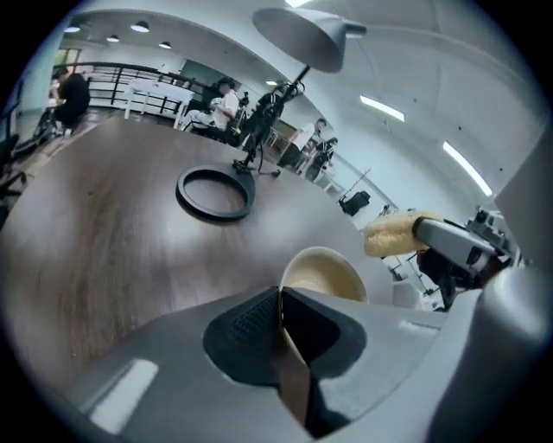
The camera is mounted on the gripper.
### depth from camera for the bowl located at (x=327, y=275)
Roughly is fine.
Around 14 cm

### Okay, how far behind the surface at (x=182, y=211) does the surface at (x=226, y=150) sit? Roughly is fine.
Around 25 cm

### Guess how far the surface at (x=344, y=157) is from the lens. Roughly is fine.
Around 346 cm

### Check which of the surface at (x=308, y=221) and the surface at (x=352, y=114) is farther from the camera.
The surface at (x=352, y=114)

